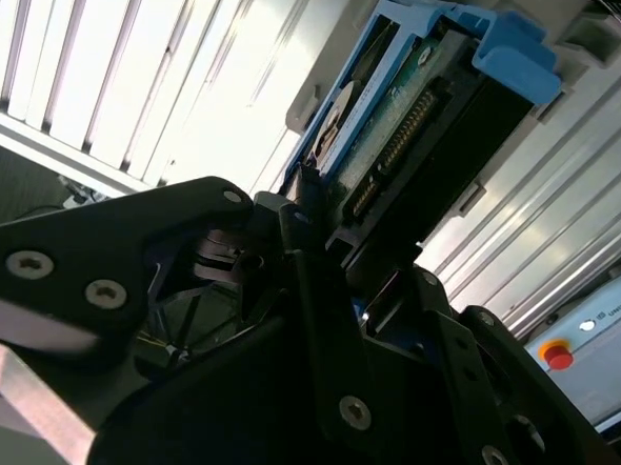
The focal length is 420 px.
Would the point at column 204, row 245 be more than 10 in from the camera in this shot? no
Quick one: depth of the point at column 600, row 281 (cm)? 49.1 cm
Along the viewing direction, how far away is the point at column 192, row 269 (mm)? 104 mm
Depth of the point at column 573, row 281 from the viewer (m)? 0.495 m
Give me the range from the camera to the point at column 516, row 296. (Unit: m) 0.510 m
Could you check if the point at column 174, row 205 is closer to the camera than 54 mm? no
